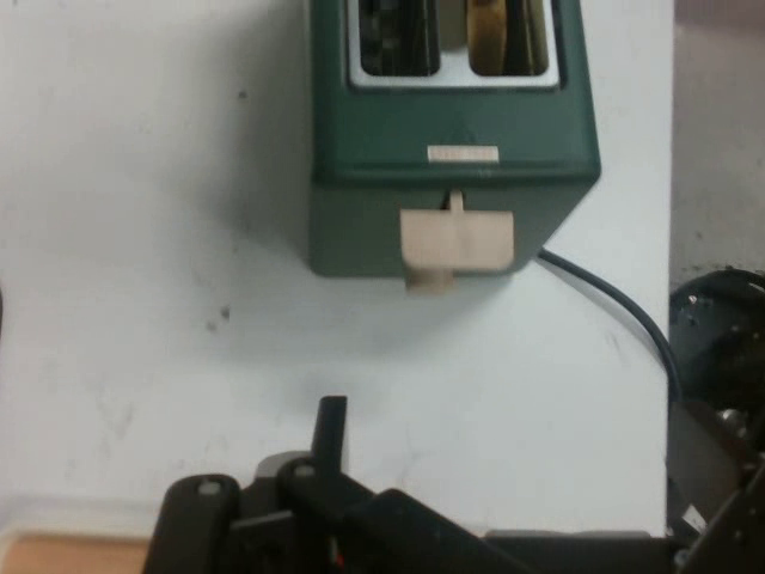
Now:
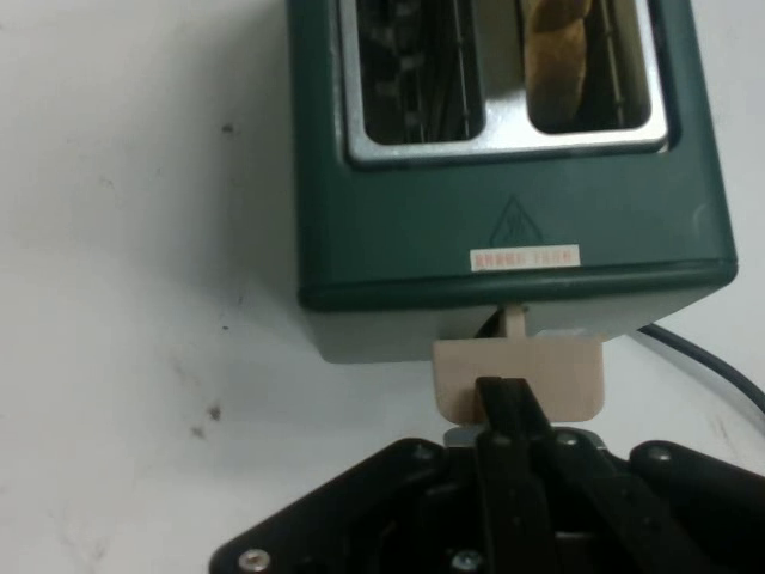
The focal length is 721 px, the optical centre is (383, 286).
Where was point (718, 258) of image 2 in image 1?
[589, 162]
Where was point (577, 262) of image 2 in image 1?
[496, 158]
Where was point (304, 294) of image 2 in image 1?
[316, 174]
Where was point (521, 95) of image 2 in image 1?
[465, 50]
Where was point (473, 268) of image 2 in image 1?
[429, 158]
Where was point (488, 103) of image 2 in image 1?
[443, 53]
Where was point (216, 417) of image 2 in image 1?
[226, 318]
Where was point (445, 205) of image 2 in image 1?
[412, 117]
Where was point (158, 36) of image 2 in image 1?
[189, 22]
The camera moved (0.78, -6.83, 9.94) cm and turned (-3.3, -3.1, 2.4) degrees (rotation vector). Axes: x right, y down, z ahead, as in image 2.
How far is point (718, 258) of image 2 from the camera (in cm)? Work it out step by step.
Match in image 1: (589, 162)
Lens distortion: small
Without the rotation = (589, 162) rotated by (3.3, 3.1, -2.4) degrees = (628, 107)
Shift in y = 107 - 258 = -151 px
Pixels from centre = 107 - 286 = -179 px
Depth = (focal length * move down - pixels from centre * move ahead) / shift = (721 * (-6.83) - (-179) * 9.94) / (-151) = (-4924.43 - (-1779.26)) / (-151) = -3145.17 / (-151) = 20.8 cm
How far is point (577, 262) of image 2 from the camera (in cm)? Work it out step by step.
Match in image 1: (496, 158)
Lens distortion: small
Without the rotation = (496, 158) rotated by (3.3, 3.1, -2.4) degrees = (532, 108)
Shift in y = 108 - 262 = -154 px
Pixels from centre = 108 - 286 = -178 px
Depth = (focal length * move down - pixels from centre * move ahead) / shift = (721 * (-6.83) - (-178) * 9.94) / (-154) = (-4924.43 - (-1769.32)) / (-154) = -3155.11 / (-154) = 20.5 cm
